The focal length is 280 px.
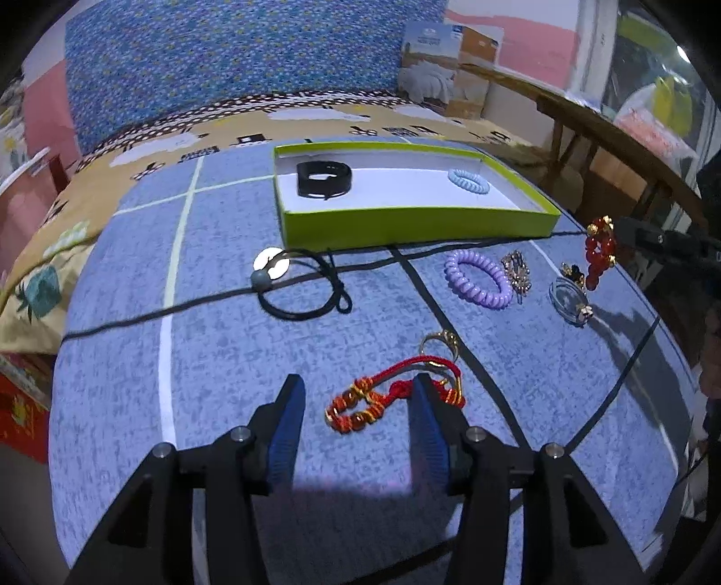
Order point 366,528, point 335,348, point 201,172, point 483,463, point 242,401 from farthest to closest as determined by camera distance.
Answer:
1. point 201,172
2. point 335,348
3. point 242,401
4. point 366,528
5. point 483,463

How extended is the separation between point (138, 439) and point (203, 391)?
45 millimetres

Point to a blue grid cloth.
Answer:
(225, 351)

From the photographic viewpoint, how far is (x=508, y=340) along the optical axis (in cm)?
15.2

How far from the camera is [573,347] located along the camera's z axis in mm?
153

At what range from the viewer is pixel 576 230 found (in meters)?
0.281

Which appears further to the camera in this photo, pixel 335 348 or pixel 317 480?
pixel 335 348

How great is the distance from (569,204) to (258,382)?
4.252 ft

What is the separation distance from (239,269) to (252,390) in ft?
0.284

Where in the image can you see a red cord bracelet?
(361, 405)

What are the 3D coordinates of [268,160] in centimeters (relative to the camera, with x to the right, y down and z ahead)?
(-10.7, -18.1, 29.2)

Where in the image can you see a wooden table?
(609, 140)

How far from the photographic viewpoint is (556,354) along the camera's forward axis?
14.8 centimetres

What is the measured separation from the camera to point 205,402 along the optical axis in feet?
0.364

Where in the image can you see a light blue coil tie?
(469, 181)

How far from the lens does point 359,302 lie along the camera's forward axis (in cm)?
16.0

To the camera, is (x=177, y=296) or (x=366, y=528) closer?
(x=366, y=528)

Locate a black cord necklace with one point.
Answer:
[300, 288]

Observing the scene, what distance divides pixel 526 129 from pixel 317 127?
107.5 centimetres

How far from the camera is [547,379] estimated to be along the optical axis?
13.5 centimetres

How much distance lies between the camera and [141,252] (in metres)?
0.173

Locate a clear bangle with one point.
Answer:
[569, 305]

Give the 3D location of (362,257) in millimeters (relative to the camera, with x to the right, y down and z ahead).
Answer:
(4, -35, 186)
